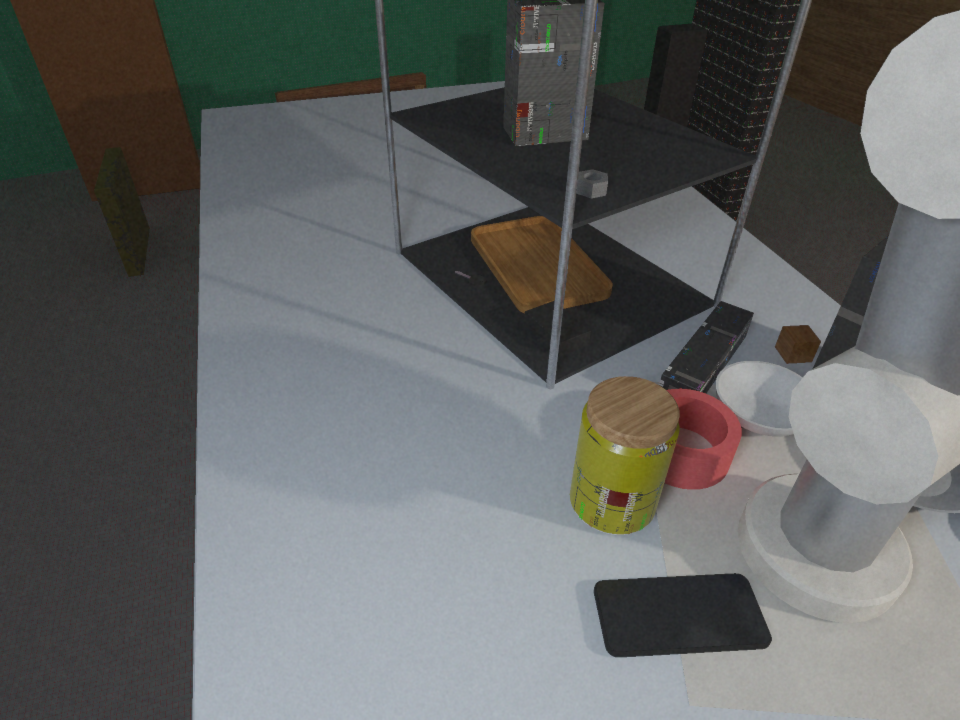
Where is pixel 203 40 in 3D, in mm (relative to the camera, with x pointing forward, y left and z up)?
(3241, 1366, 1579)

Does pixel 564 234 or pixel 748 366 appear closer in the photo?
pixel 564 234

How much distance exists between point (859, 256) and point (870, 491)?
2669 millimetres

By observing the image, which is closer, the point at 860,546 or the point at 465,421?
the point at 860,546

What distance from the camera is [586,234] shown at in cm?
107.8

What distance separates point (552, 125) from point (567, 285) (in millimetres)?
237

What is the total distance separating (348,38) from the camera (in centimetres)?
352.9

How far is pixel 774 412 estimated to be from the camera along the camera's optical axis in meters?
0.77

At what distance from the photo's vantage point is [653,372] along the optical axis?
2.711 ft

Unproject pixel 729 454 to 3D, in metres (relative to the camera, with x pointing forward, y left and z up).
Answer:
(0.664, -0.252, -0.096)

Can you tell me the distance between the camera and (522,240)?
1.05 m

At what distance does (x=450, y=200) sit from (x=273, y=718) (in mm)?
881

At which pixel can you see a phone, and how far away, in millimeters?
(680, 615), 570 millimeters

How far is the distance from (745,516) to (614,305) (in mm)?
383

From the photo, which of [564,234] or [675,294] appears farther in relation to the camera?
[675,294]

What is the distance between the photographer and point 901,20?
11.493 feet

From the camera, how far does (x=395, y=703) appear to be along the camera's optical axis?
1.708 feet

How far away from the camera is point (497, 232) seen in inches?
42.27
